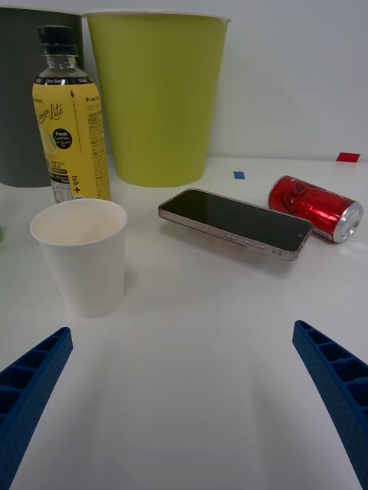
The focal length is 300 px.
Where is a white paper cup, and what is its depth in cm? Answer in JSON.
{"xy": [80, 257], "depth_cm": 20.8}
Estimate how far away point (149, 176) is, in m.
0.479
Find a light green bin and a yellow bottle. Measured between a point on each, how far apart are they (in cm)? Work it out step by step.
Light green bin: at (158, 100), depth ≈ 40.8 cm
Yellow bottle: at (70, 122), depth ≈ 28.2 cm
Difference across the image ≈ 10.9 cm
Depth difference = 40.8 − 28.2 = 12.6 cm
Straight-line distance = √(difference across the image² + depth difference²) = √(10.9² + 12.6²) = 16.7 cm
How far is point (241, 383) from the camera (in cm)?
21.1
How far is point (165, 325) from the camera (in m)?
0.252
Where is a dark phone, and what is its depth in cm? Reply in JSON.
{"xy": [236, 221], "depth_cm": 32.4}
